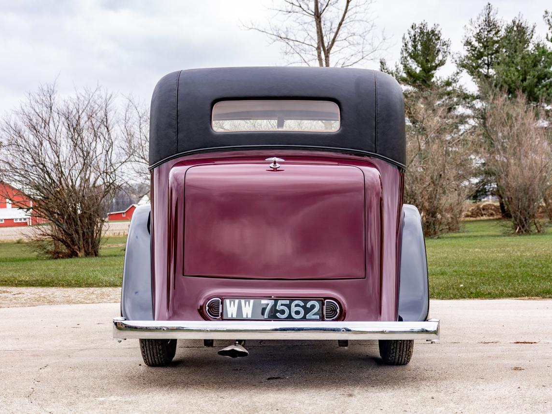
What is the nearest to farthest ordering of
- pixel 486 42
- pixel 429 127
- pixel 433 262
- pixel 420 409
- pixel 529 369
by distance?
pixel 420 409, pixel 529 369, pixel 433 262, pixel 429 127, pixel 486 42

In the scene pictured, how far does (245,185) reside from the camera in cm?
382

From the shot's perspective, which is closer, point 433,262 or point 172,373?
point 172,373

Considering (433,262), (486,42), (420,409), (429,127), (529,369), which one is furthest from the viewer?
(486,42)

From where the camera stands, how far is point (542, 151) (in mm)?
25541

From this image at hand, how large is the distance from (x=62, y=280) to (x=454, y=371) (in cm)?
889

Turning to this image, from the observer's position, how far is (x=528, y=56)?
4238cm

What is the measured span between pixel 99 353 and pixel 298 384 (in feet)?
6.14

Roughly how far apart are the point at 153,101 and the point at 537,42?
45.2 m

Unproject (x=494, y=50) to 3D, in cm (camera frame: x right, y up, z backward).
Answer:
(1558, 1118, -4520)

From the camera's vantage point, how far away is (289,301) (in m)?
3.77

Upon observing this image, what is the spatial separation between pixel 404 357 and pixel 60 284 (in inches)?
321

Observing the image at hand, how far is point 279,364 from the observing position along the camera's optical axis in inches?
186

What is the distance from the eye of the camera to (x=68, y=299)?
9018 millimetres

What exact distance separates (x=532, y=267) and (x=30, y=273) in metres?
10.2

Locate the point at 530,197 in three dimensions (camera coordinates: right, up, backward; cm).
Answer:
(1019, 37, -2532)

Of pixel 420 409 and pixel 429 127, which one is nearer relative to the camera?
pixel 420 409

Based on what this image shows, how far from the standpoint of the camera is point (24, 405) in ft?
11.7

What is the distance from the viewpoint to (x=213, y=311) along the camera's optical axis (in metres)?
3.80

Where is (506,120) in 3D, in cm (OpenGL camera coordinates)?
(1091, 409, -2998)

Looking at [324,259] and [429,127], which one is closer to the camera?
[324,259]

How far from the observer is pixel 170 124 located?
14.2ft

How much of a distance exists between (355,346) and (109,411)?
2571mm
